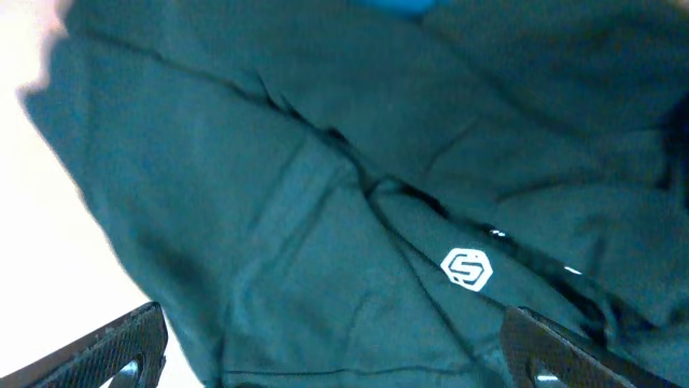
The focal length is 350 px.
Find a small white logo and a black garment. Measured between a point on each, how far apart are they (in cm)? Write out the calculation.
Small white logo: at (465, 265), depth ≈ 17.2 cm
Black garment: at (305, 141), depth ≈ 21.0 cm
Gap across the image ≈ 10.6 cm
Depth gap = 21.0 - 17.2 = 3.8 cm
Distance = √(gap across the image² + depth gap²) = √(10.6² + 3.8²) = 11.3 cm
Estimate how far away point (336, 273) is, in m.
0.202
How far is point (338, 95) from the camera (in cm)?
20.6
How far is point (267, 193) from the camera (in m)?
0.221
